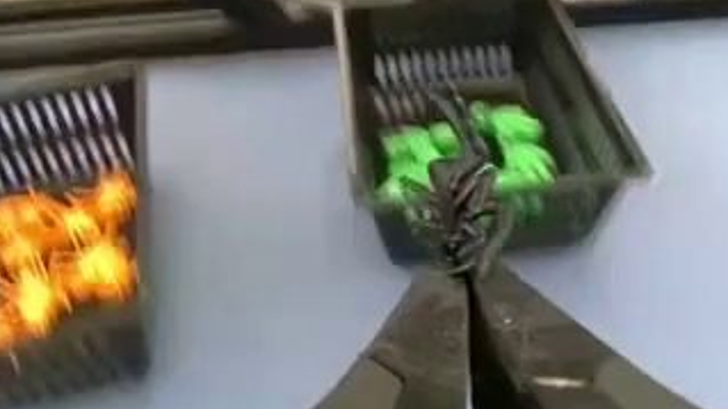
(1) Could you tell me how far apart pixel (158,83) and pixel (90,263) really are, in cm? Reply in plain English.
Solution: roughly 14.6 centimeters
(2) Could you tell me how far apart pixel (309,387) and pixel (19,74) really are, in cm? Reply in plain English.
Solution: roughly 28.8 centimeters
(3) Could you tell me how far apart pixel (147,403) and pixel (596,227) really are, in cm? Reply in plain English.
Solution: roughly 19.0 centimeters
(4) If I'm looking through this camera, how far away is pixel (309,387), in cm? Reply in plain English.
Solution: Estimated at 28.0 centimeters.
